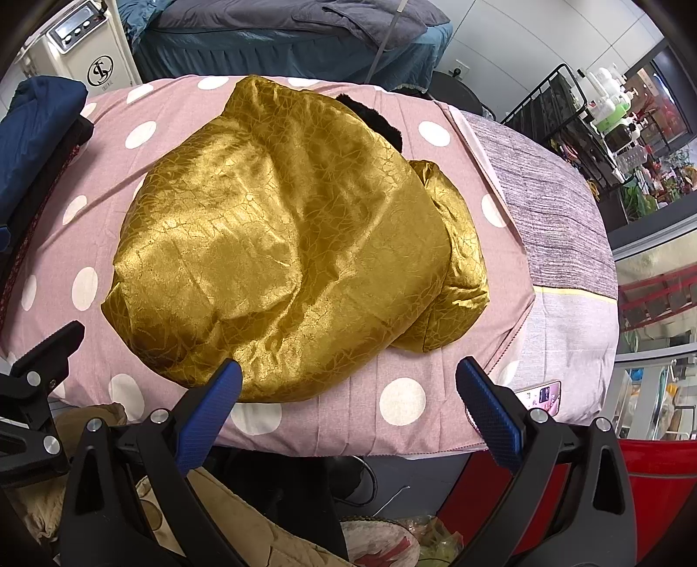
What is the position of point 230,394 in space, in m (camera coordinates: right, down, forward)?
(-0.049, 0.046, 0.099)

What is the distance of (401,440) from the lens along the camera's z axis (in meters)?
0.32

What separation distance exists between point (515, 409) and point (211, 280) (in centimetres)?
17.0

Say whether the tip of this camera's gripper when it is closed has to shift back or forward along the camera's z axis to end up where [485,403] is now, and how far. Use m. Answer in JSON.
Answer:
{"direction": "back", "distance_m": 0.046}

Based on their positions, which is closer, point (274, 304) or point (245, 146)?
point (274, 304)

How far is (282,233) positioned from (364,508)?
1168 millimetres

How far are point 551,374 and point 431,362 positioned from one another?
26.3 centimetres

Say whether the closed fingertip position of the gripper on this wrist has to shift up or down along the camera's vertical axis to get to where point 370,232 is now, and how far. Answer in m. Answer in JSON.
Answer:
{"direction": "up", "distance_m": 0.077}

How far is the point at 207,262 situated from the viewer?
0.15 metres

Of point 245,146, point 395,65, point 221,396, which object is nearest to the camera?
point 221,396

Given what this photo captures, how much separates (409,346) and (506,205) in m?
0.33

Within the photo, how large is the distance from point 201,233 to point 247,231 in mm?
40

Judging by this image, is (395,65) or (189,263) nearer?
(189,263)

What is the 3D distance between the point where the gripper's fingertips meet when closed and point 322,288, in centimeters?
7.5

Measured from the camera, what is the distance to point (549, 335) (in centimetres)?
37.7

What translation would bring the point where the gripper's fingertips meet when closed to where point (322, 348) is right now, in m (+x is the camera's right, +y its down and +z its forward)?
(-0.018, 0.008, 0.058)

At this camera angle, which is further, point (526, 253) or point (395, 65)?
point (395, 65)

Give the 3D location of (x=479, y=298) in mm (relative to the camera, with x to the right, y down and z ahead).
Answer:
(153, 14, 282)

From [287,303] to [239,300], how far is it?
4.3cm

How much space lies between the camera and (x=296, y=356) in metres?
0.18

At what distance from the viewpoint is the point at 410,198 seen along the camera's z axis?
0.698 feet

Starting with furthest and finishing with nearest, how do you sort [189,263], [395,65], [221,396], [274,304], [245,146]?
[395,65] > [245,146] > [274,304] > [189,263] > [221,396]

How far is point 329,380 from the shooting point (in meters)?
0.20

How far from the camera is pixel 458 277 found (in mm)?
250

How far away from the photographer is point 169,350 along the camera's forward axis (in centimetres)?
13.0

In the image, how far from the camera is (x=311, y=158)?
232 mm

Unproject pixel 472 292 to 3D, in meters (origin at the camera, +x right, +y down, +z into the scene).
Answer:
(0.138, 0.008, 0.271)
